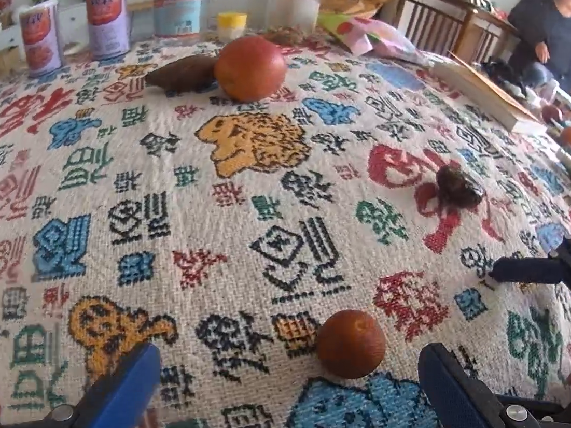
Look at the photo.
In reality, the small round orange tangerine at (350, 342) is 0.031 m wide.
The distance between the lens and the small round orange tangerine at (350, 342) is 0.131 m.
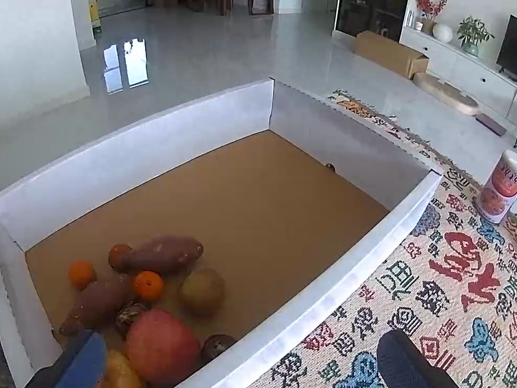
In reality, the brownish-green pear at (203, 290) is 0.045 m wide.
The distance between the lens and the large shallow open box at (318, 298) is 0.233 m.
